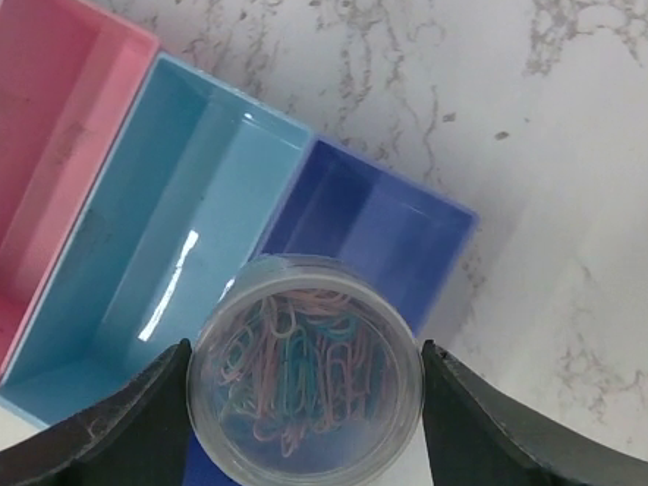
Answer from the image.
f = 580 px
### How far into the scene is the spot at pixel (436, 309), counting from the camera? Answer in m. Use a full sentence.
From where the picture was taken, the spot at pixel (436, 309) is about 0.299 m away.

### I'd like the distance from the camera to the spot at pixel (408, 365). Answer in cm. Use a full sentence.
The spot at pixel (408, 365) lies at roughly 14.2 cm from the camera.

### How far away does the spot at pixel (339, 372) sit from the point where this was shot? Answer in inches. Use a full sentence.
The spot at pixel (339, 372) appears at a camera distance of 5.9 in.

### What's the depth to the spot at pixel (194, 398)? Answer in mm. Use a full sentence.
Looking through the camera, the spot at pixel (194, 398) is about 137 mm away.

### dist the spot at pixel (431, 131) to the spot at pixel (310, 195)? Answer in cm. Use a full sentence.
A straight line from the spot at pixel (431, 131) to the spot at pixel (310, 195) would be 7.1 cm long.

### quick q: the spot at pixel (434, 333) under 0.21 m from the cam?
nope

